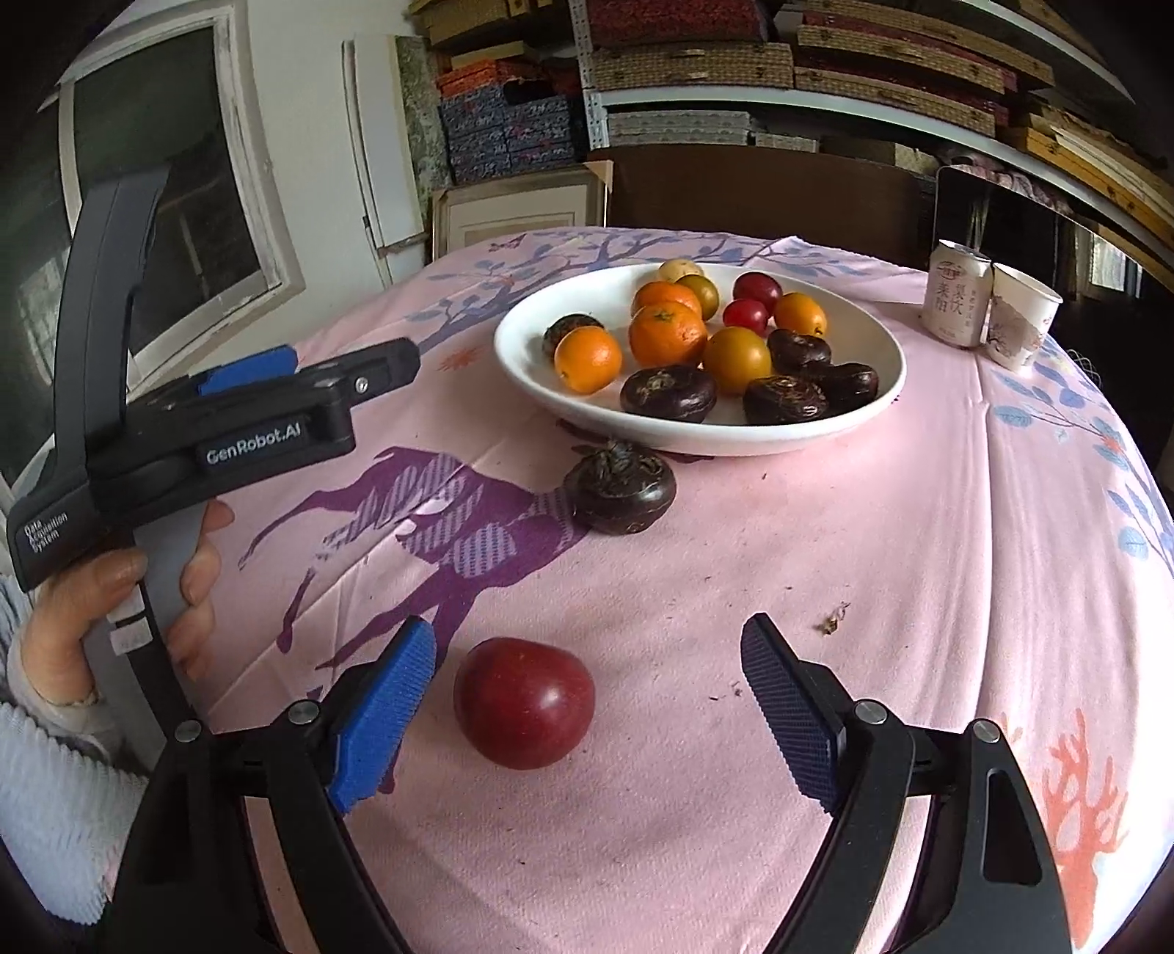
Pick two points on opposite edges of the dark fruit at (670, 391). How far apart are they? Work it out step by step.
Actual size ≈ 4.6 cm
Edges: (623, 385), (716, 397)
Size in pixels = √((716 - 623)² + (397 - 385)²) = 94 px
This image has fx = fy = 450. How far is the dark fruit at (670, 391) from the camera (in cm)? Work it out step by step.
Distance = focal length × actual size / size in pixels = 450 × 4.6 / 94 = 22.0 cm
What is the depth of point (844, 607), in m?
0.15
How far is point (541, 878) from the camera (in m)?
0.09
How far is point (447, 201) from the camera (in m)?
1.23
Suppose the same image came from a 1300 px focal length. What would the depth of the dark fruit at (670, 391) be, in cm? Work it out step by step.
Distance = focal length × actual size / size in pixels = 1300 × 4.6 / 94 = 63.6 cm
